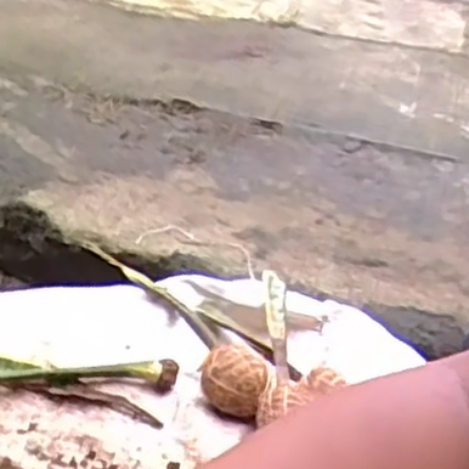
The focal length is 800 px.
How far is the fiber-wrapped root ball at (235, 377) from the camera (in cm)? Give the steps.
Edges: (246, 346), (218, 412)
Actual size ≈ 7.1 cm
Size in the image = √((246 - 218)² + (412 - 346)²) = 72 px
Distance from the camera = focal length · actual size / size in the image = 800 · 7.1 / 72 = 78.9 cm
